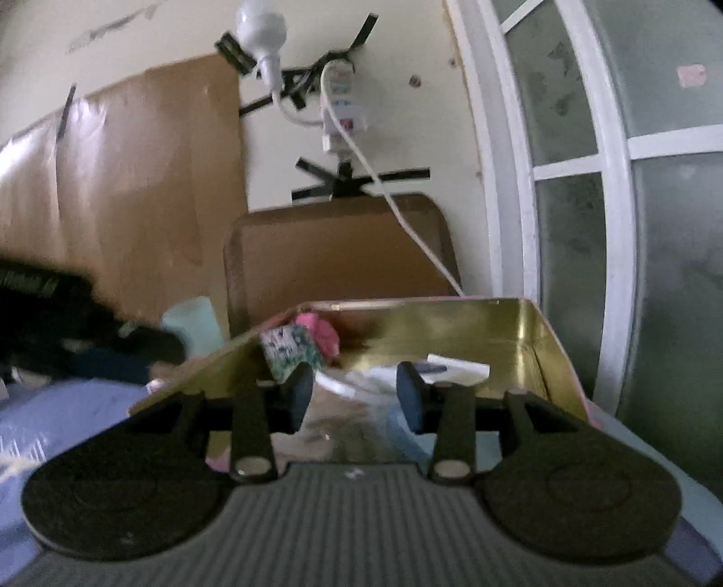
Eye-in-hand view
Query: How far from the camera would you say the gold-lined tin located at (520, 324) is?
A: 36 centimetres
B: 63 centimetres
C: 189 centimetres
D: 109 centimetres
Result: A
Query: How far from the camera would you say the spot at (319, 196) is?
A: 26 centimetres
B: 13 centimetres
C: 6 centimetres
D: 52 centimetres
Result: D
Query: How far from the camera would you say the spot at (622, 382) is?
A: 29 centimetres
B: 62 centimetres
Result: A
